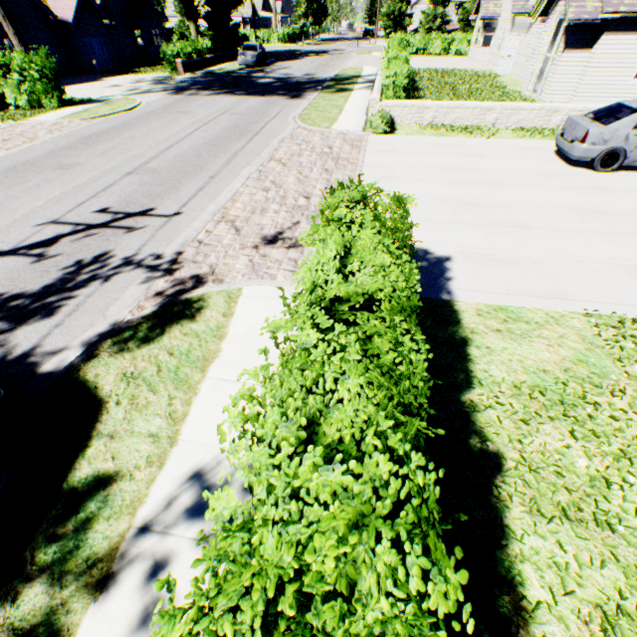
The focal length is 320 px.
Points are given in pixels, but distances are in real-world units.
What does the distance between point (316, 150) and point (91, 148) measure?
8.26 meters

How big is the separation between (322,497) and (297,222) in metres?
6.53

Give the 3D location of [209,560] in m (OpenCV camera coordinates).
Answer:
(-0.48, 1.07, 1.41)

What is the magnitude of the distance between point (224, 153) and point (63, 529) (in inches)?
441

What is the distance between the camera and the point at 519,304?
5.22 meters

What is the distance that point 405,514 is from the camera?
160 centimetres

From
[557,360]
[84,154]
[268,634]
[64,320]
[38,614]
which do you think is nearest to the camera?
[268,634]

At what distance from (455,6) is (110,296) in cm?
8133

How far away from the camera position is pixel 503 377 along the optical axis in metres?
4.14

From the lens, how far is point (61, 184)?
917 cm

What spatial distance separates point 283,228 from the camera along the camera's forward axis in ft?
23.1

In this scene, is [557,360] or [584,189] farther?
[584,189]

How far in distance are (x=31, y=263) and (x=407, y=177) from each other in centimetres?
928

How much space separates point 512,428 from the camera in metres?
3.68

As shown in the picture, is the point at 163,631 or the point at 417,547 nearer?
the point at 163,631

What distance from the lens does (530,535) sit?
2.92m

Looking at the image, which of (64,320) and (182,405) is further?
(64,320)

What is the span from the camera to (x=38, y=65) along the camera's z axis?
50.4 ft

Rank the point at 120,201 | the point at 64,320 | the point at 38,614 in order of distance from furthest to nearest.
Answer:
the point at 120,201 > the point at 64,320 > the point at 38,614

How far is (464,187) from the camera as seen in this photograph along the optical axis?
344 inches

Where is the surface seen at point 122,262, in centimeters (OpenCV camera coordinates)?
(-381, -110, 621)

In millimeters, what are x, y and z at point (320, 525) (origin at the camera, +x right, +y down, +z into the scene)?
(11, 923, 1424)

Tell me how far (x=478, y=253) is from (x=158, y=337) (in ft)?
19.6
